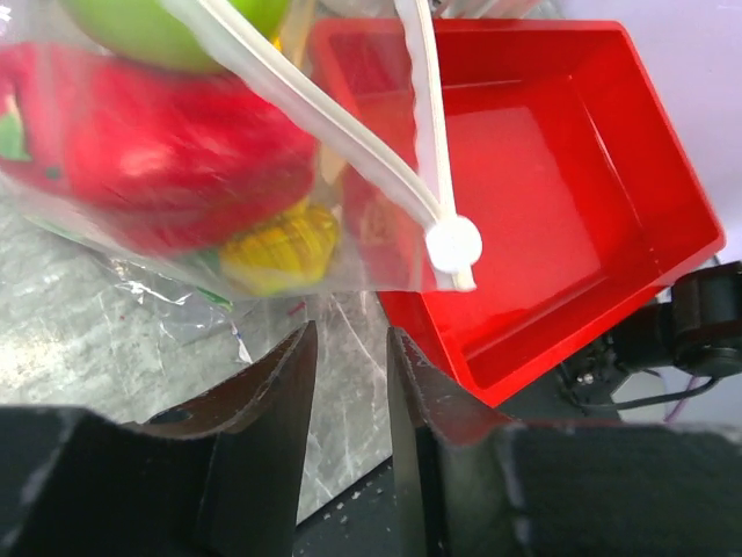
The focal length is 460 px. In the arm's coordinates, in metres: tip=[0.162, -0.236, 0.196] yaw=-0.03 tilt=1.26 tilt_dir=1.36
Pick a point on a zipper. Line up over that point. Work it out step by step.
Zipper: at (347, 140)
Where the gripper would land: (226, 384)
Error right in the image ≈ -0.021 m (as if seen from straight overhead; perspective puts the point's pixel right of the landing spot)
Error up in the image ≈ 0.045 m
Image right, in the arm's axes = (cos(yaw), sin(yaw)) = (cos(-0.03), sin(-0.03)) = (1.000, -0.030)
Image up, in the arm's axes = (-sin(yaw), cos(yaw)) = (0.030, 1.000)
Move = error right * image right + error up * image up = -0.021 * (1.000, -0.030) + 0.045 * (0.030, 1.000) = (-0.020, 0.046) m
Target = tip + move = (0.162, -0.236) + (-0.020, 0.046) = (0.142, -0.190) m
Distance to move = sqrt((-0.020)^2 + 0.046^2) = 0.050 m
Lined up before the move (within 0.02 m)? 0.050 >= 0.02, so no
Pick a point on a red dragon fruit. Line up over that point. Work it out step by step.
Red dragon fruit: at (162, 150)
Where the gripper would land: (226, 384)
Error right in the image ≈ -0.065 m
Error up in the image ≈ 0.057 m
Image right, in the arm's axes = (cos(yaw), sin(yaw)) = (cos(-0.03), sin(-0.03)) = (1.000, -0.030)
Image up, in the arm's axes = (-sin(yaw), cos(yaw)) = (0.030, 1.000)
Move = error right * image right + error up * image up = -0.065 * (1.000, -0.030) + 0.057 * (0.030, 1.000) = (-0.063, 0.059) m
Target = tip + move = (0.162, -0.236) + (-0.063, 0.059) = (0.099, -0.177) m
Distance to move = sqrt((-0.063)^2 + 0.059^2) = 0.086 m
Lined up before the move (within 0.02 m)? 0.086 >= 0.02, so no
